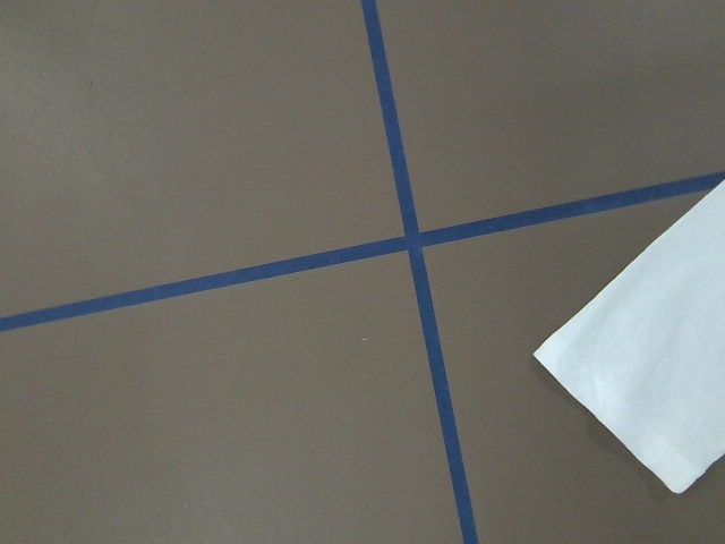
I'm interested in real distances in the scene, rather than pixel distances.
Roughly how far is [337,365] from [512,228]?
152 mm

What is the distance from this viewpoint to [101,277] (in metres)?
0.383

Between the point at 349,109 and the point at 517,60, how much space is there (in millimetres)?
118

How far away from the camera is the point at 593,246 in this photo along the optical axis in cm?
35.0

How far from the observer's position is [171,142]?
38.0cm

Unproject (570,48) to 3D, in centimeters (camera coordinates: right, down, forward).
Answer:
(13.9, -15.3, 35.3)

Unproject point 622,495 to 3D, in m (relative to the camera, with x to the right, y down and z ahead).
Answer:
(0.171, 0.145, 0.346)

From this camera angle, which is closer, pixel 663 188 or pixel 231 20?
pixel 663 188

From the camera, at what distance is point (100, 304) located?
15.05 inches

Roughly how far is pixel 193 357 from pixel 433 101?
0.246m

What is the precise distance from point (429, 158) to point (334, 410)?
186 mm

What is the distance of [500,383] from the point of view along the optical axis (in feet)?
1.163

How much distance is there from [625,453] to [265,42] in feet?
1.225

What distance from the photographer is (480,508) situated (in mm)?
354

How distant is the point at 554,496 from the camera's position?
0.350 meters

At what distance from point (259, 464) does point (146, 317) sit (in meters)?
0.132

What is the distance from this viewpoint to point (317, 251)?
0.368 m

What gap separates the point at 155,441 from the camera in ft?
1.237

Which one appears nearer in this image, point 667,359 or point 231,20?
point 667,359

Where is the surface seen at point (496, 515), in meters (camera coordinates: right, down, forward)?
(0.090, 0.161, 0.353)
